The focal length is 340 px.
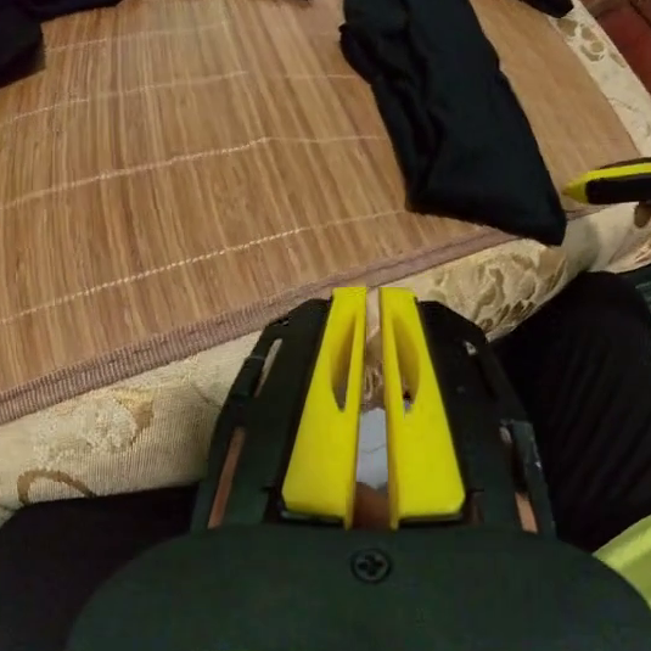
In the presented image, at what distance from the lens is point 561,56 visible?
0.600 metres

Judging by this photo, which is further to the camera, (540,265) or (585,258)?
(585,258)

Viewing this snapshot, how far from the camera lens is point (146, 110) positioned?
22.1cm

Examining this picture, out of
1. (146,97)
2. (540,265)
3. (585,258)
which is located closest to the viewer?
(146,97)

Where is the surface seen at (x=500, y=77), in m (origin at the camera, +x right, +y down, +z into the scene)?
(0.248, -0.362, 0.374)

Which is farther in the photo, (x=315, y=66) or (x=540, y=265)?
(x=540, y=265)

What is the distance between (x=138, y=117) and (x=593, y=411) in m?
0.573

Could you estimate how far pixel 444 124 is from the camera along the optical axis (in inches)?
11.07

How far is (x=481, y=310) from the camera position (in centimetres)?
31.5

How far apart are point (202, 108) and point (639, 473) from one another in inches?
23.45

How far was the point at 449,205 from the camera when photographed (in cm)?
28.2

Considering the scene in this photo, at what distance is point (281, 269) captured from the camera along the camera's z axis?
0.772 ft

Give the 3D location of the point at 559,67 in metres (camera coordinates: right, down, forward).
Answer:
(0.557, -0.629, 0.557)

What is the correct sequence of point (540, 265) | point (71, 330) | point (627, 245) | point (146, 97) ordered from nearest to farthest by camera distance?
point (71, 330)
point (146, 97)
point (540, 265)
point (627, 245)

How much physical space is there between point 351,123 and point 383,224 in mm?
107

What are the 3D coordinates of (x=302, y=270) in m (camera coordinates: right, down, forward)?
(-0.017, -0.038, 0.239)

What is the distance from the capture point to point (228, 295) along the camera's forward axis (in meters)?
0.220

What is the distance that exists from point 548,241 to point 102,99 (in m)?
0.479

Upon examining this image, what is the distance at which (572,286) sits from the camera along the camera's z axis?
42.1cm

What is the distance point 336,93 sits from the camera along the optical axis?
0.286 meters

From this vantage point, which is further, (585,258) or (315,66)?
(585,258)

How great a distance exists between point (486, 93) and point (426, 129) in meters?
0.171

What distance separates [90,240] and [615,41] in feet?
4.931
